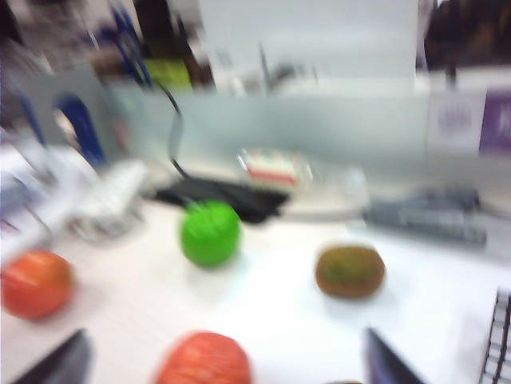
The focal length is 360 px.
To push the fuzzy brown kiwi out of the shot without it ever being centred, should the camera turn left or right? Left
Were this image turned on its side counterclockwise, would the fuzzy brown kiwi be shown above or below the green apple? Above
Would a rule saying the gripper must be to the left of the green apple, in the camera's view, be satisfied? No
